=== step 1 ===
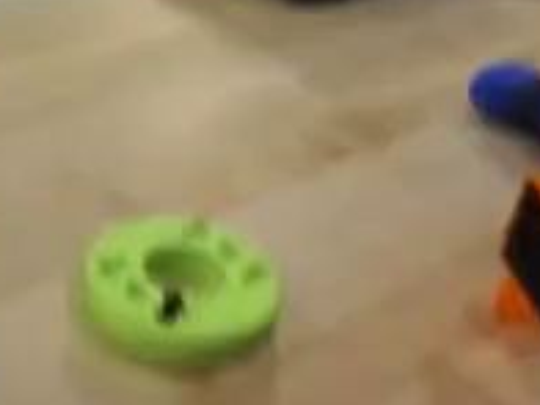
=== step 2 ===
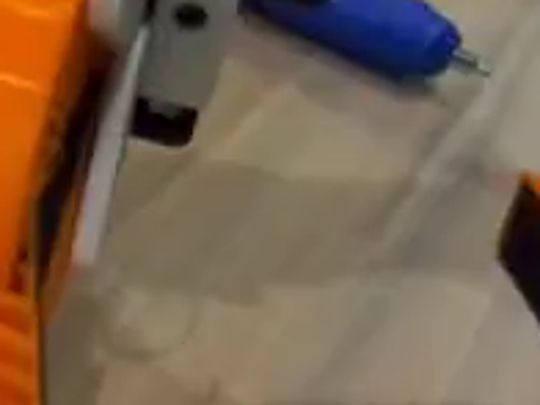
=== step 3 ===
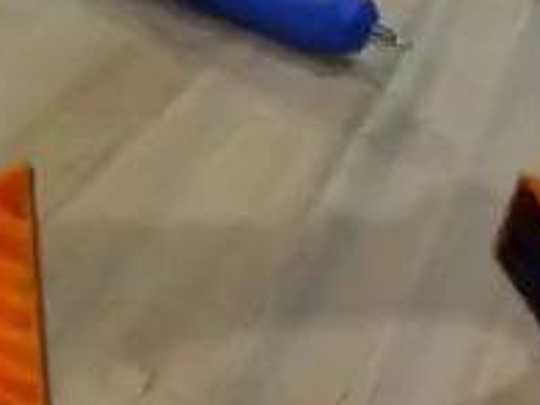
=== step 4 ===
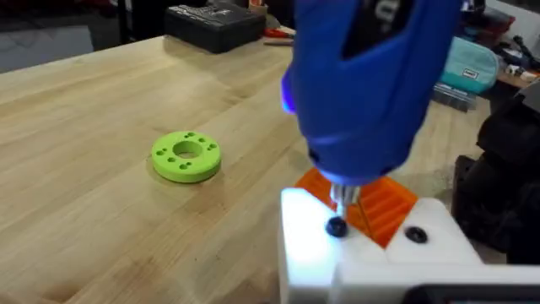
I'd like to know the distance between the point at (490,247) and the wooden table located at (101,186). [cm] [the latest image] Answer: 48.3 cm.
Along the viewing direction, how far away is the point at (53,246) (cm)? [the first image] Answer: 47.6 cm.
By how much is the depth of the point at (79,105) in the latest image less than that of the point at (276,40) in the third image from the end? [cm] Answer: 14.8 cm.
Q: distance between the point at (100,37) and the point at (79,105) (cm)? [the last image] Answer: 241.1 cm.
